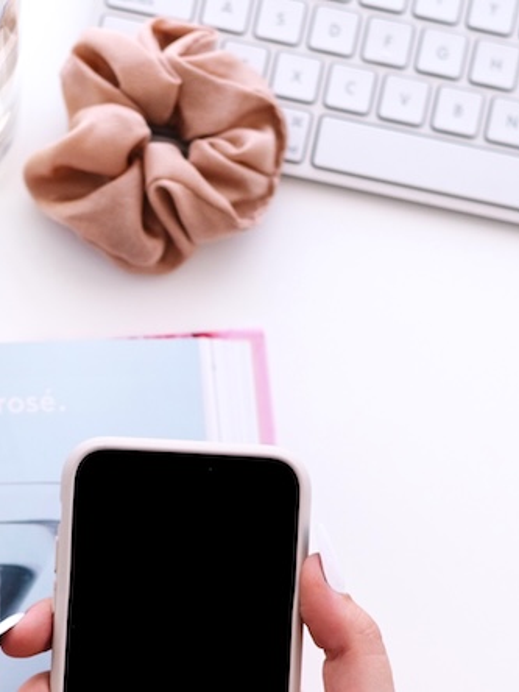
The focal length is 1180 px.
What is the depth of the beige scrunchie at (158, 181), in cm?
53.8
